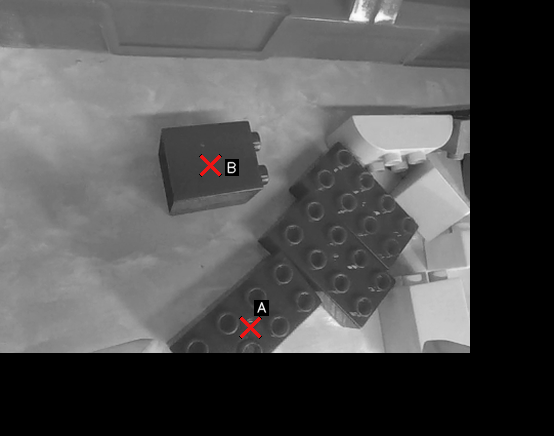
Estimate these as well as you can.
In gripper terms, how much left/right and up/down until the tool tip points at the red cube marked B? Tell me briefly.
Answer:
Jog 1.4 inches to the left and 0.2 inches up.
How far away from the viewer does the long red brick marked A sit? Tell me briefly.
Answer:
Maybe 6.8 inches.
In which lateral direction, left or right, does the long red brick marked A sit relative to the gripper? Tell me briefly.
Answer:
Left, judging by the image.
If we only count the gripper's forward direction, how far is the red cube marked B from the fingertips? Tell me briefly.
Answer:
Around 3.4 inches forward.
